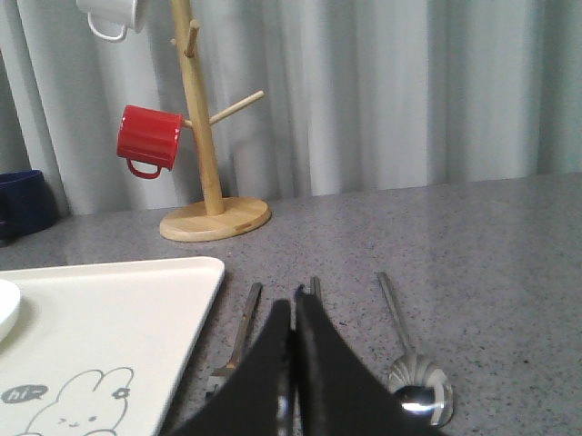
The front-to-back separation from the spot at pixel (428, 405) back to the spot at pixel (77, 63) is 40 centimeters.
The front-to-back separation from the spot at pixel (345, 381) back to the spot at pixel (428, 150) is 59 centimeters.
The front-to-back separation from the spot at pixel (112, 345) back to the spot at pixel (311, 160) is 32 centimeters.
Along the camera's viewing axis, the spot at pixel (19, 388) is 31 centimeters out.
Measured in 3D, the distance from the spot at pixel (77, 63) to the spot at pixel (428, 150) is 53 centimeters.
